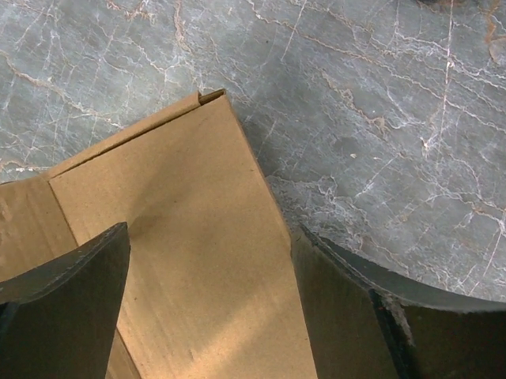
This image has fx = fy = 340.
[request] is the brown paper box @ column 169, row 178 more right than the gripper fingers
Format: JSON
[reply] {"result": false}
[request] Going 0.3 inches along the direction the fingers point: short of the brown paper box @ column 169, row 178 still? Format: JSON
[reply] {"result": true}
